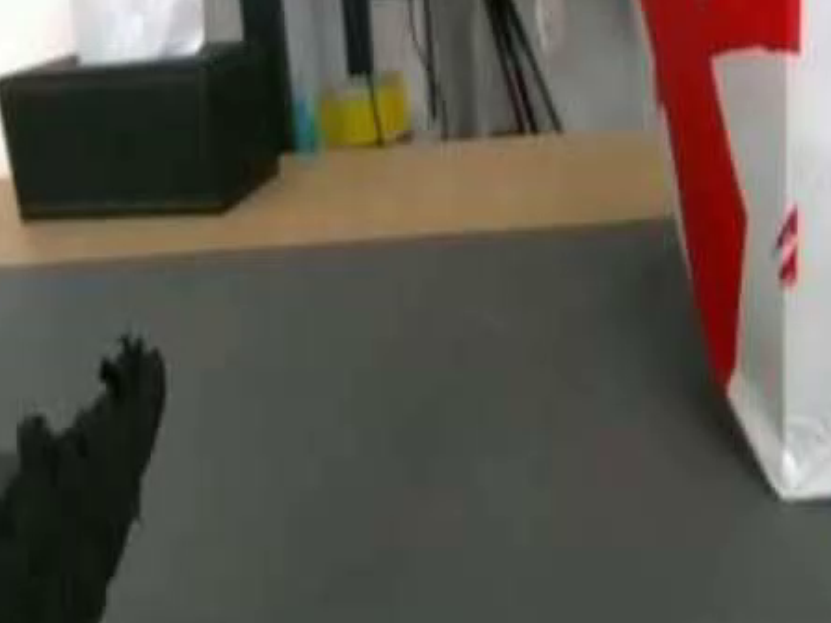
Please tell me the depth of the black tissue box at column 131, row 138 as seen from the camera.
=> The camera is 30.1 inches from the black tissue box at column 131, row 138.
